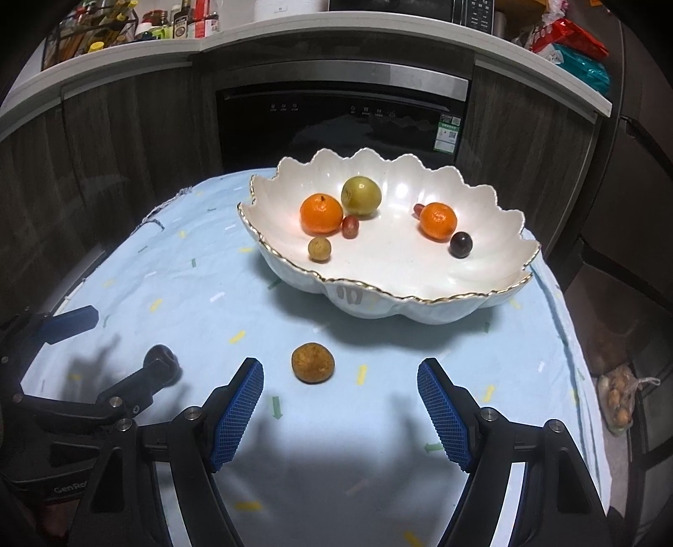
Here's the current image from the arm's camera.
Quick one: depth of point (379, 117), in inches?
17.7in.
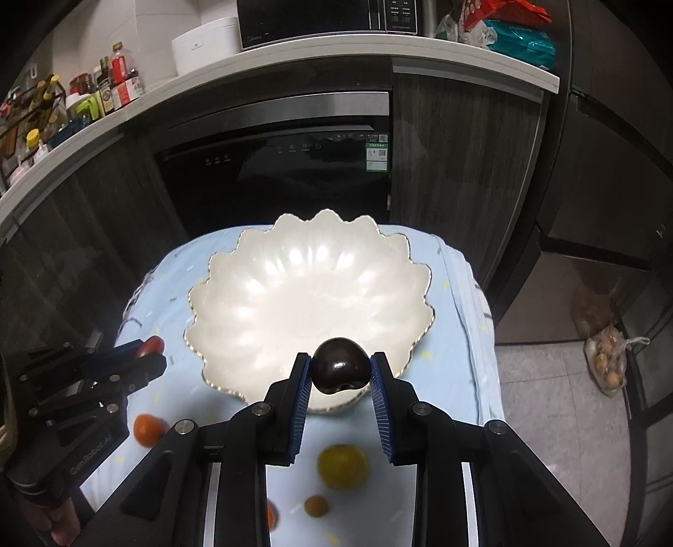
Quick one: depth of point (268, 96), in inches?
15.3in.
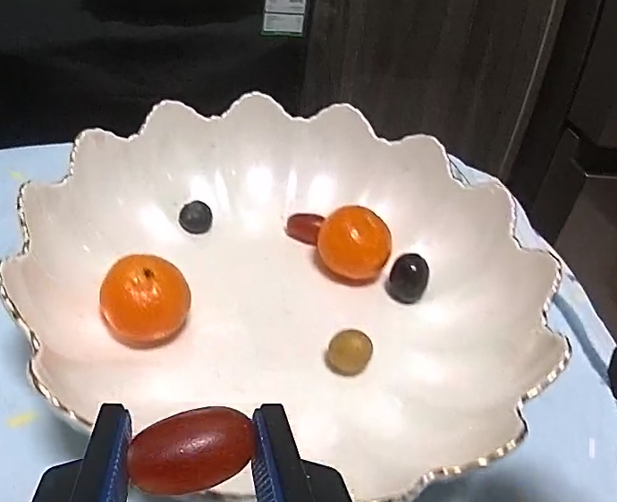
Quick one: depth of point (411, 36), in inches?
22.9in.
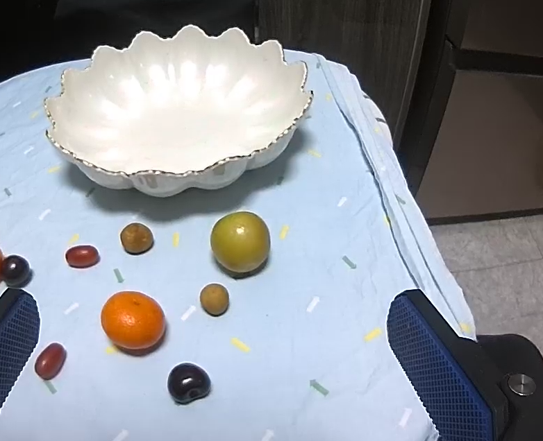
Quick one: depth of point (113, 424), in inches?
10.1in.
